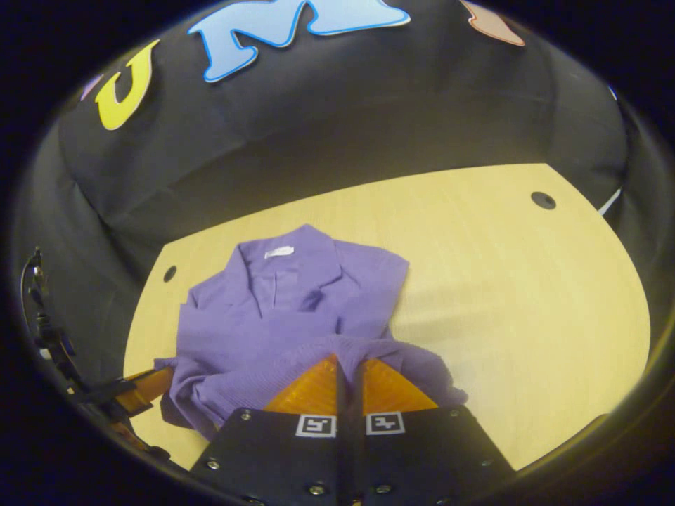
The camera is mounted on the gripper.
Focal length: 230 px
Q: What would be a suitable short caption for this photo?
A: Robot gripper over a collared garment
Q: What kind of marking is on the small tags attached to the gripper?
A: Each tag has a blocky black-and-white square marker pattern.
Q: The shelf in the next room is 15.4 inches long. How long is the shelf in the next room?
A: 15.4 inches
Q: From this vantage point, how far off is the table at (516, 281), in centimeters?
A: 22.1cm
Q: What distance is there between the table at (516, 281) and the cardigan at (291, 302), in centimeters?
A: 30.2cm
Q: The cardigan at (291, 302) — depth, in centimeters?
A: 29.5cm
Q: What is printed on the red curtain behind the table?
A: The backdrop behind the table is black, not red, and it has large colourful letters on it.
